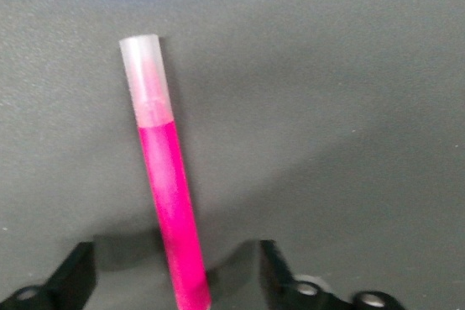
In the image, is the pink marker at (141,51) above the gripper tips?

yes

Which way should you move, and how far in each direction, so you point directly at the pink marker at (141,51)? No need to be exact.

1 cm left, 10 cm up

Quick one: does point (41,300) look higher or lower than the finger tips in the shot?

lower

